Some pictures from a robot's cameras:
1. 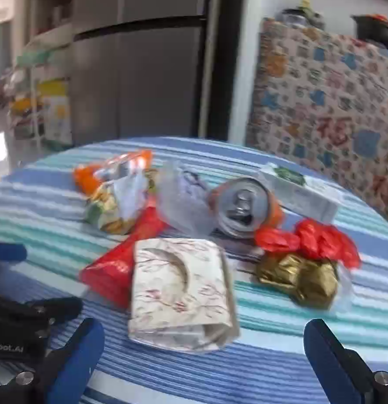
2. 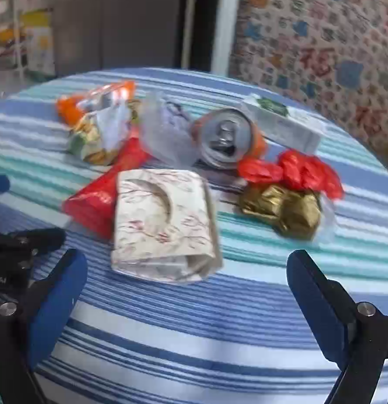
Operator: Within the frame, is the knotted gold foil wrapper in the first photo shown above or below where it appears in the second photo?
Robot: Below
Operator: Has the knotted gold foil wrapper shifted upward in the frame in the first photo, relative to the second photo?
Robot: No
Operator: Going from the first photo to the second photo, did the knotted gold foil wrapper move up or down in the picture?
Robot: Up
